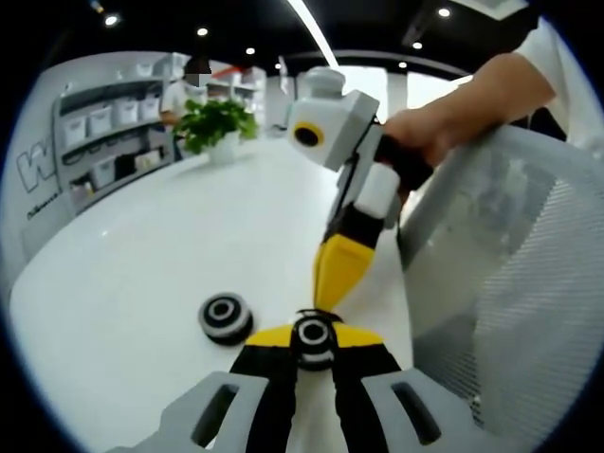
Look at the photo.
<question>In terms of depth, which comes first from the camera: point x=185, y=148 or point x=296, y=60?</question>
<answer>It's point x=185, y=148.</answer>
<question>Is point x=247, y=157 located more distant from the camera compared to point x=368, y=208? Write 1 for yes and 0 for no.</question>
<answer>1</answer>
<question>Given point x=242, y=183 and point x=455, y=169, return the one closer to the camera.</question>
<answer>Point x=455, y=169 is closer to the camera.</answer>
